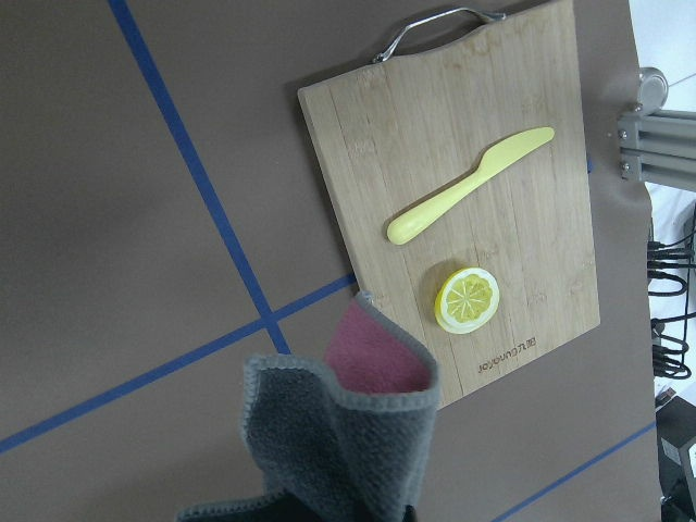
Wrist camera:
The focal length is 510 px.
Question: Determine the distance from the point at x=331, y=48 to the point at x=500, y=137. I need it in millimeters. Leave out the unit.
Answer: 159

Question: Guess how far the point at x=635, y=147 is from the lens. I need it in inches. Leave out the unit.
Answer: 18.5

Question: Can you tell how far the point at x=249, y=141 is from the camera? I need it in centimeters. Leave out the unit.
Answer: 36.8

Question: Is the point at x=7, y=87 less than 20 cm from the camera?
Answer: no

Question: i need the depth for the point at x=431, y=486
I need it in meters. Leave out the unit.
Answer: 0.552

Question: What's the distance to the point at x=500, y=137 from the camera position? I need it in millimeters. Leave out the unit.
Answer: 423

